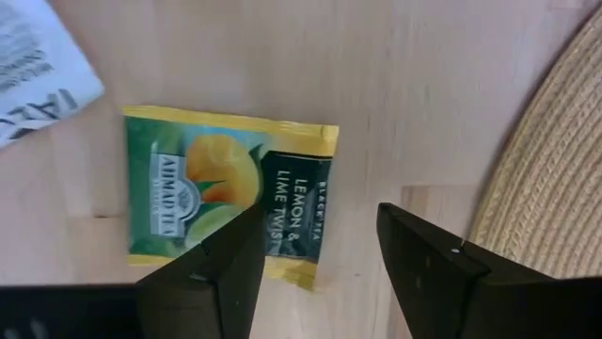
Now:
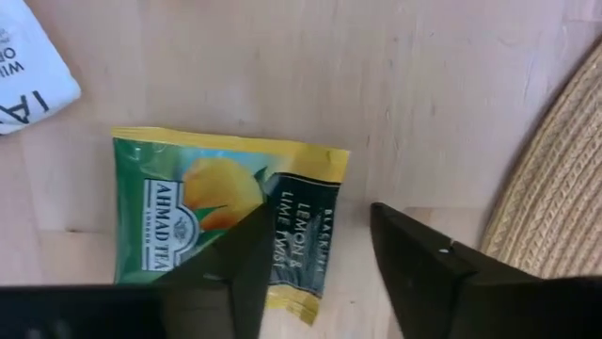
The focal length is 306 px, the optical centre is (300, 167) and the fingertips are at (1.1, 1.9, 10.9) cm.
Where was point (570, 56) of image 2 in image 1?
[555, 42]
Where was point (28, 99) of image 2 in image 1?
[57, 97]
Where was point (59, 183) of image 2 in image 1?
[85, 170]
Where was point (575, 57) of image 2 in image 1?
[559, 42]
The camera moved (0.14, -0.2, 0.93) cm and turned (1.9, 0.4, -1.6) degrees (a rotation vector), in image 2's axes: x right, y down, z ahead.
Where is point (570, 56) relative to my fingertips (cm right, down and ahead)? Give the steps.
In image 1: (555, 42)
Lens distortion: small
With the camera's turn undone = (555, 42) rotated by (-1.9, -0.4, 1.6) degrees = (551, 61)
Shift in x = 551 − 570 = -19 px
Pixels from centre = 551 − 300 = 251 px
Depth = (focal length × move right − pixels from centre × move ahead) / shift = (306 × 0.14 − 251 × 0.93) / (-19) = (42.84 − 233.43) / (-19) = -190.59 / (-19) = 10.0 cm
Right of the camera ≈ 9.0 cm
Down from the camera ≈ -3.7 cm
From the fingertips = (right, down, depth) − fingertips = (9.0, -3.7, 10.0) − (1.1, 1.9, 10.9) = (7.9, -5.6, -0.9) cm
Between the fingers? no
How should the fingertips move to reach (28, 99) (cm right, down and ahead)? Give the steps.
In image 1: (57, 97)
Lens distortion: small
With the camera's turn undone = (57, 97) rotated by (-1.9, -0.4, 1.6) degrees = (57, 100)
Shift in x = 57 − 28 = 29 px
Pixels from centre = 57 − 300 = -243 px
Depth = (focal length × move right − pixels from centre × move ahead) / shift = (306 × 0.14 − (-243) × 0.93) / 29 = (42.84 − (-225.99)) / 29 = 268.83 / 29 = 9.3 cm
Right of the camera = (x − centre x) × depth / focal length = (28 − 300) × 9.3 / 306 = -8.3 cm
Down from the camera = (y − centre y) × depth / focal length = (99 − 167) × 9.3 / 306 = -2.1 cm
From the fingertips = (right, down, depth) − fingertips = (-8.3, -2.1, 9.3) − (1.1, 1.9, 10.9) = (-9.4, -4.0, -1.6) cm
Between the fingers? no
